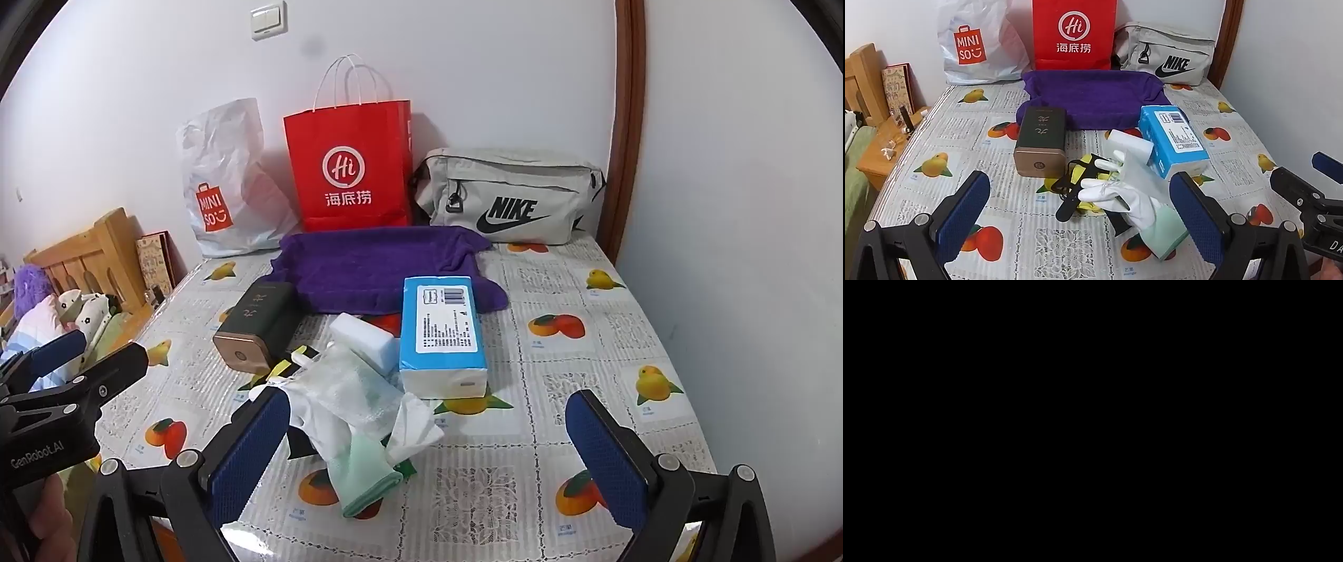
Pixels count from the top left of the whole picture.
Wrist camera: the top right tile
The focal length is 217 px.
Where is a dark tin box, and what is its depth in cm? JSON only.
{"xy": [1042, 143], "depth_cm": 33.2}
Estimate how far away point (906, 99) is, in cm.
68.1
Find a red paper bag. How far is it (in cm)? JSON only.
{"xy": [1075, 25], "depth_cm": 55.9}
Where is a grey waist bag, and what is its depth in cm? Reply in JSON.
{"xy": [1168, 55], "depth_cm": 60.5}
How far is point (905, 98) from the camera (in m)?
0.677
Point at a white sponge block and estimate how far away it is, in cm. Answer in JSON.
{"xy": [1128, 145], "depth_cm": 36.1}
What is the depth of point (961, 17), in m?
0.437
